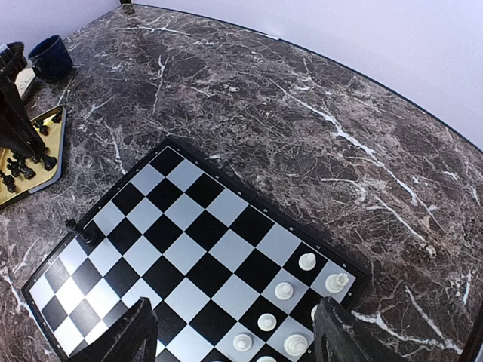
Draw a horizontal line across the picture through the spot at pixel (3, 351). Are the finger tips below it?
no
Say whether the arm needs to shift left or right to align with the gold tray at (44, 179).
left
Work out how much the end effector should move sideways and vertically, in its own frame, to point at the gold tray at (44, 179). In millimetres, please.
left by 294 mm and down by 49 mm
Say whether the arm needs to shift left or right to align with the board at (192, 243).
left
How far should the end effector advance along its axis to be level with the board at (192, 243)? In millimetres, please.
approx. 132 mm
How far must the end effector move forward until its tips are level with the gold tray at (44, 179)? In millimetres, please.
approx. 230 mm
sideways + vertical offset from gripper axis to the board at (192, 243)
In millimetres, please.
left by 42 mm and down by 72 mm
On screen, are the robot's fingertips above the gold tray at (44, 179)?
no
